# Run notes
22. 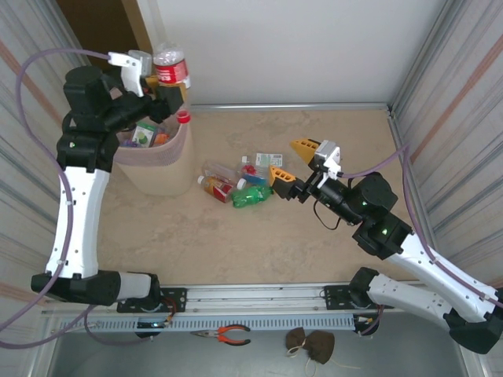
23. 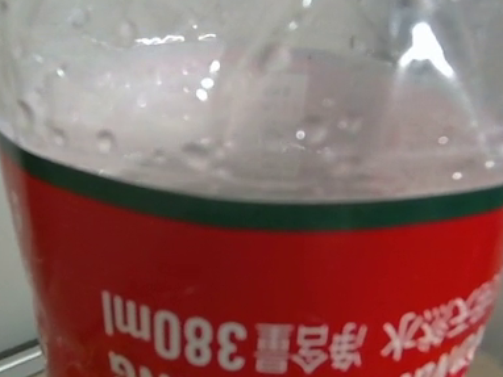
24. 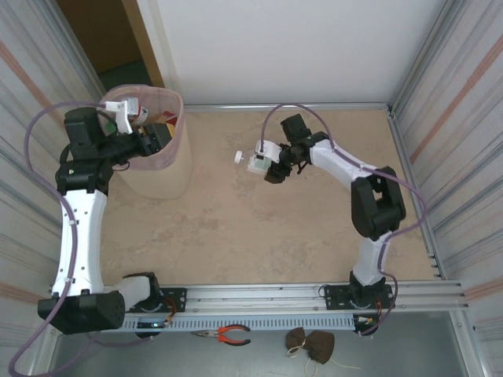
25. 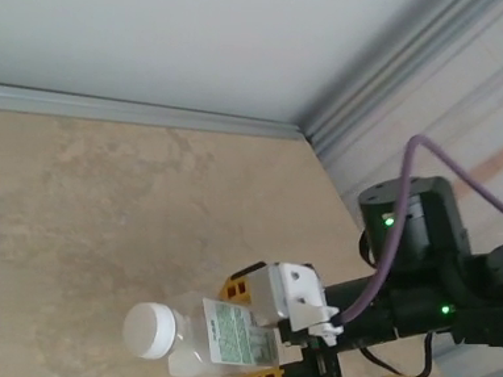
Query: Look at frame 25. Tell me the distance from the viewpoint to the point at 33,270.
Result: Roughly 494 mm.
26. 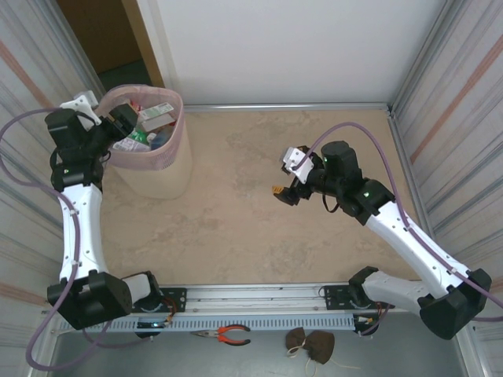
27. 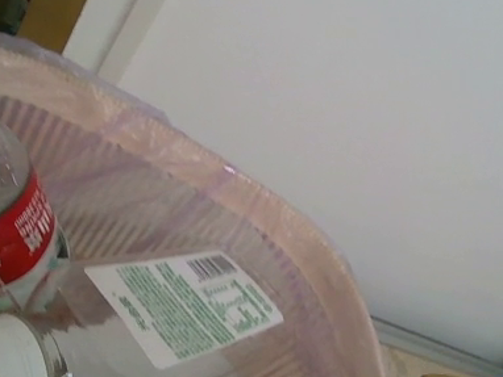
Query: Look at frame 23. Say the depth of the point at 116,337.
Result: About 49 mm.
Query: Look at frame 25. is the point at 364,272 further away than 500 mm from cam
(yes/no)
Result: yes
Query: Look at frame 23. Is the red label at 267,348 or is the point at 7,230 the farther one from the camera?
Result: The point at 7,230 is further.
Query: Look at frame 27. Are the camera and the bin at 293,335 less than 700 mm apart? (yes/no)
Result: yes
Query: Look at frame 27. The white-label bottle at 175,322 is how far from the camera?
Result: Somewhere near 205 mm.
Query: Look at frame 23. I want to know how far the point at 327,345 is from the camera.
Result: 46 mm or so.
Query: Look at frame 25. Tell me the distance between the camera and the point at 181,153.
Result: The depth is 748 mm.
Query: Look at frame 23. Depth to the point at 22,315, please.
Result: Roughly 693 mm.
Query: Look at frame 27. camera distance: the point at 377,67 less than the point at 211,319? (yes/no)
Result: no
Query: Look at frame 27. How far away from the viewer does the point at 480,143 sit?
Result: It's roughly 645 mm from the lens.
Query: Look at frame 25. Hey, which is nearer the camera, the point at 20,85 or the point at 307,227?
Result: It's the point at 20,85.
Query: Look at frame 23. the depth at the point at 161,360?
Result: It's 48 mm away.
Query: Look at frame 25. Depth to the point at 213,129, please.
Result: The depth is 837 mm.
